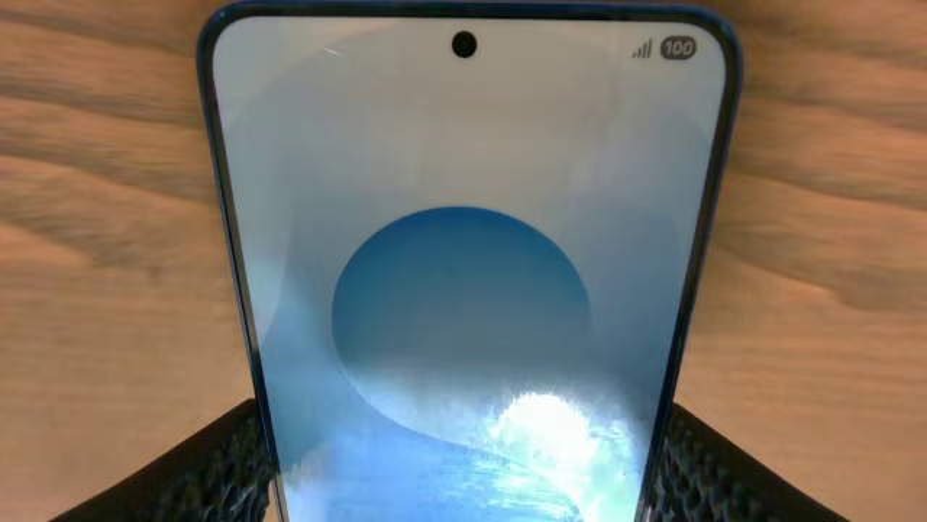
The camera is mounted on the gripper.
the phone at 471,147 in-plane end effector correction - 0.1 inches to the right / 2.2 inches up
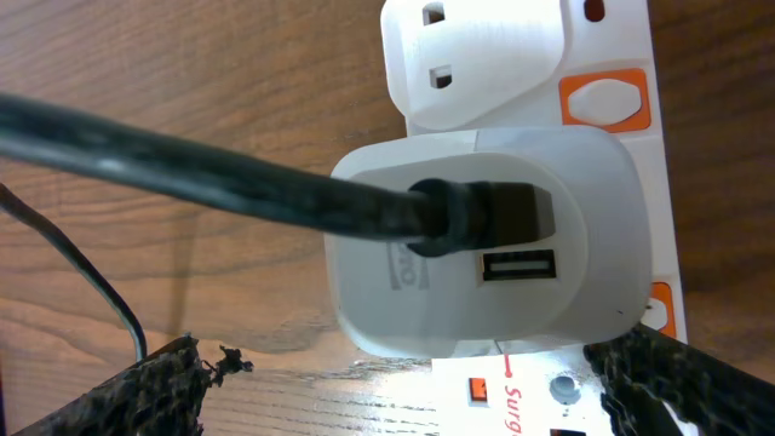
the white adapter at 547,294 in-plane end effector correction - 1.2 inches to the right / 1.1 inches up
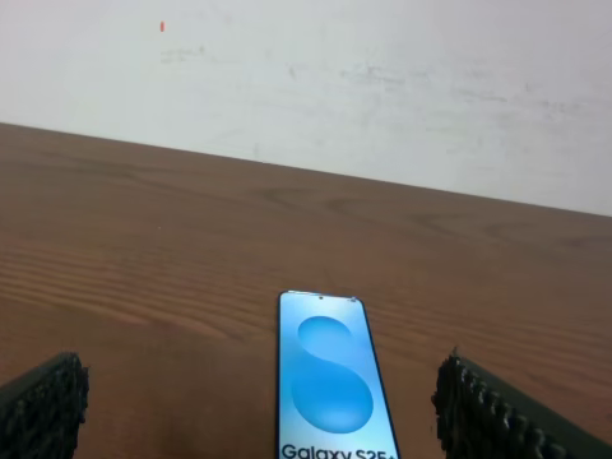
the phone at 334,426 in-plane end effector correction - 1.7 inches to the right / 6.0 inches down
